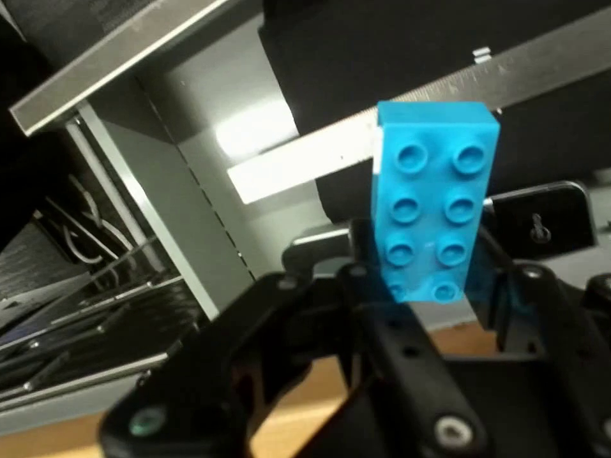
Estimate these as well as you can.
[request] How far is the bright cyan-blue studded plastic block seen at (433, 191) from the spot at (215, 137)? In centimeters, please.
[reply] My estimate is 25 centimeters.
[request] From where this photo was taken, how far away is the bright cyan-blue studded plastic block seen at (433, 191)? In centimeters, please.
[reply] The depth is 14 centimeters.
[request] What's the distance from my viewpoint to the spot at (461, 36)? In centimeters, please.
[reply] 28 centimeters or so.
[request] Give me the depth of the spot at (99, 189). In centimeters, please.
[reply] About 153 centimeters.
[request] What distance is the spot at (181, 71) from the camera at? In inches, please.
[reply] It's about 14 inches away.
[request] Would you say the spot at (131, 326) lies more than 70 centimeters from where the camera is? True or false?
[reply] false
